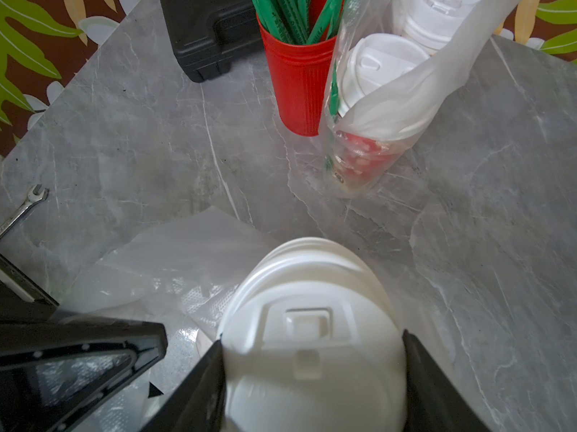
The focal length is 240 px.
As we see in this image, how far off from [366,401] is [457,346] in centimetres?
30.6

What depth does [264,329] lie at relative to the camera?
0.278 feet

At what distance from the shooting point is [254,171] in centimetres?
38.4

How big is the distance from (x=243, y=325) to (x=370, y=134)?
16.5 centimetres

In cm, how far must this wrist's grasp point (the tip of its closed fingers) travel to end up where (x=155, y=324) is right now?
8.9

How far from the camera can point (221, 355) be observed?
0.092 meters

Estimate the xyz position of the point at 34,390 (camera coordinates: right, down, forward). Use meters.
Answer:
(-0.118, 0.076, 0.121)

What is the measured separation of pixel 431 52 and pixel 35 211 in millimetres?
584

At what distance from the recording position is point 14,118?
1.581 ft

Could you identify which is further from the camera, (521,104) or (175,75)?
(175,75)

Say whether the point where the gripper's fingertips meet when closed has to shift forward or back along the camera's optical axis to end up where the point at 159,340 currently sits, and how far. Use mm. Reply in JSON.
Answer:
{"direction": "forward", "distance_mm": 38}

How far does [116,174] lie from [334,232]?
0.361 metres

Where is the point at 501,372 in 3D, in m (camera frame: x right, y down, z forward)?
(0.262, 0.180, 0.284)

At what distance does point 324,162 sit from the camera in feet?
1.193

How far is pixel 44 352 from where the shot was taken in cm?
11.0

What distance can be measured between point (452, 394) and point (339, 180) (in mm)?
284

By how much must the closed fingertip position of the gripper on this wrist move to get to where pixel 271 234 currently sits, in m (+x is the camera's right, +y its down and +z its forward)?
(-0.030, -0.026, 0.263)

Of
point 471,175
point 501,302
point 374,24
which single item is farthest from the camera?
point 471,175

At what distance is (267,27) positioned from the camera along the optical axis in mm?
255

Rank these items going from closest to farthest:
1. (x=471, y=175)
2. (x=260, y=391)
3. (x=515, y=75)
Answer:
(x=260, y=391)
(x=471, y=175)
(x=515, y=75)

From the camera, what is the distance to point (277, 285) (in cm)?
8.7

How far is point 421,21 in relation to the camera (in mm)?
203

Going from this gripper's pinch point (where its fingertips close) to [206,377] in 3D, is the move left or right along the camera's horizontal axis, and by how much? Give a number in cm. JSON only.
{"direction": "left", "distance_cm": 3.2}

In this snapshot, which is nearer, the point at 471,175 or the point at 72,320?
the point at 72,320

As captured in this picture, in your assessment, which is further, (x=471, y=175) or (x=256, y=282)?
(x=471, y=175)

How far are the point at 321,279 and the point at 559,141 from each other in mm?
484

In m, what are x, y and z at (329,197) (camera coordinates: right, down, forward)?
(0.063, -0.026, 0.361)
